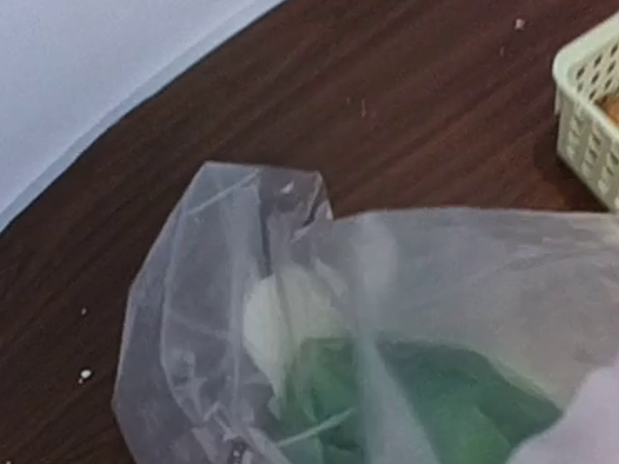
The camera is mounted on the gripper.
Input: 7.6 inches: is the spot at pixel [319, 57] farther than that from the camera?
Output: Yes.
Input: Say whether the spot at pixel [29, 174] is located less than 10 inches from the camera that shot this.
Output: No.
Input: What distance separates the spot at pixel [372, 89] from the spot at pixel [319, 57]?
Output: 2.2 inches.
Input: Tell me how far into the scene the spot at pixel [456, 197] sits, measured from the camera.
Output: 13.6 inches.
Input: Can you tell how far the spot at pixel [4, 251] is from the camera?
Output: 17.7 inches.
Input: How far off is the spot at pixel [364, 24] from the spot at pixel [29, 174]?
Output: 12.6 inches.
Input: If I drew a straight line from the spot at pixel [4, 251] to the spot at pixel [456, 197], how long would it be?
Output: 14.9 inches.
Input: Range to the spot at pixel [364, 24]?
Output: 16.8 inches.
